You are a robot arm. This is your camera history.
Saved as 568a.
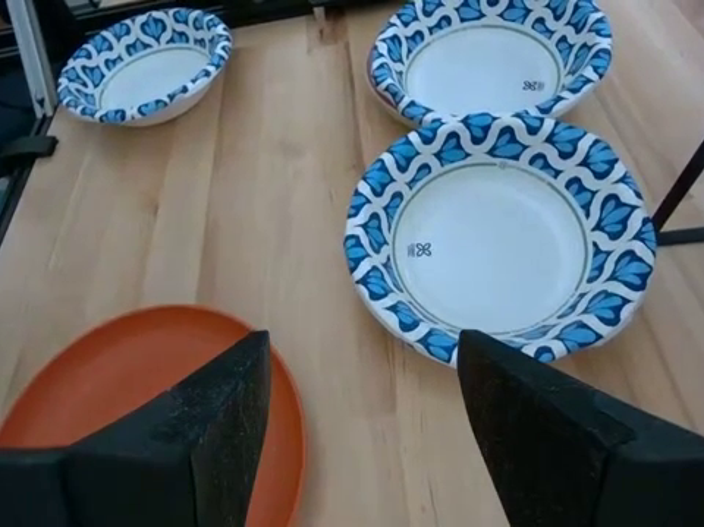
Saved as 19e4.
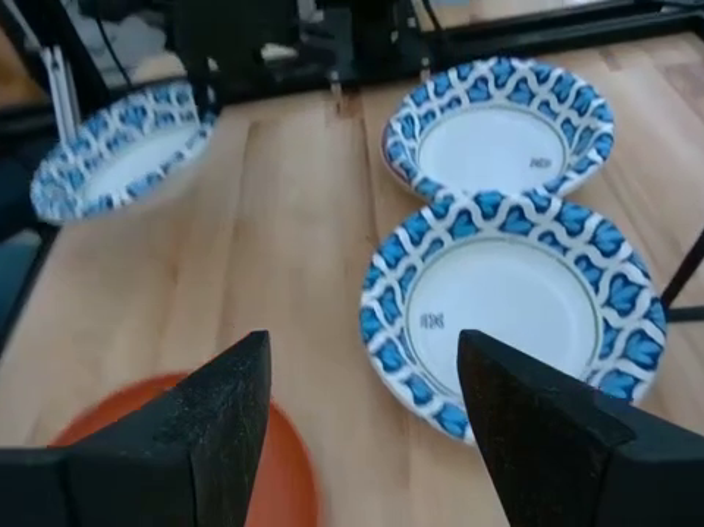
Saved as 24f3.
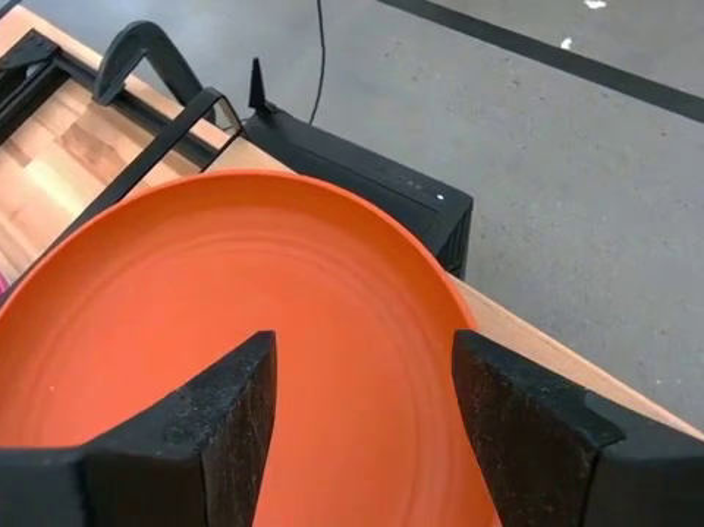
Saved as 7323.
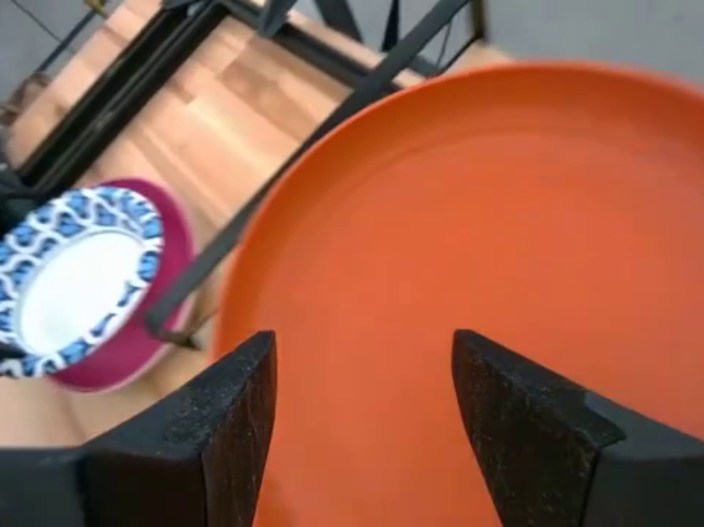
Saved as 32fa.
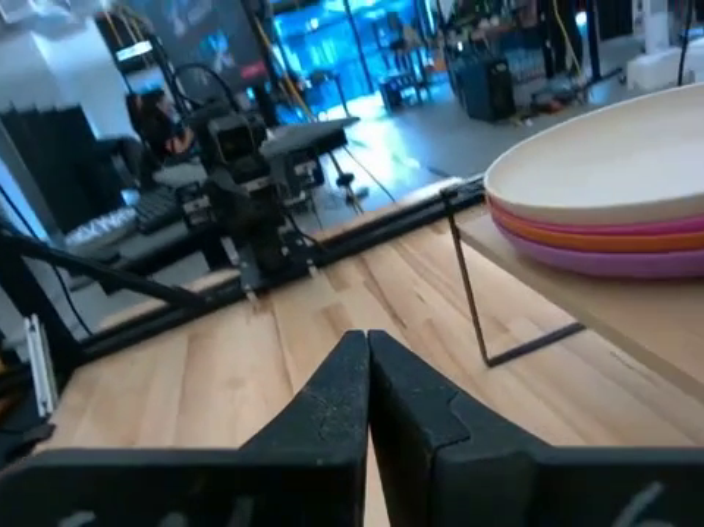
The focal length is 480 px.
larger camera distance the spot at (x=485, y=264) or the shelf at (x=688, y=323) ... The spot at (x=485, y=264)
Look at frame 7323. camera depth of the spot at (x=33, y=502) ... 3.4 cm
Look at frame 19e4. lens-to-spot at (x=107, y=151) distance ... 47.5 cm
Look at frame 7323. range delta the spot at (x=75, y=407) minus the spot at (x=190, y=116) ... -7.9 cm
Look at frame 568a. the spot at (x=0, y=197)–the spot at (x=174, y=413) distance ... 50.0 cm
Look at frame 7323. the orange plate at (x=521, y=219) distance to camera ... 18.4 cm
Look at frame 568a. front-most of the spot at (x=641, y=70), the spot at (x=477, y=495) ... The spot at (x=477, y=495)
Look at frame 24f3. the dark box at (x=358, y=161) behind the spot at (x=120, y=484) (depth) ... 75.4 cm
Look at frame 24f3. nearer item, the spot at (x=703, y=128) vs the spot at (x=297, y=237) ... The spot at (x=297, y=237)
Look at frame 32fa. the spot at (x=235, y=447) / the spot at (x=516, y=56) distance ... 541.2 cm
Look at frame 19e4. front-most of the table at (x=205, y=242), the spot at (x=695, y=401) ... The spot at (x=695, y=401)
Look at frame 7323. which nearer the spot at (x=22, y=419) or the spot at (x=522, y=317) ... The spot at (x=522, y=317)
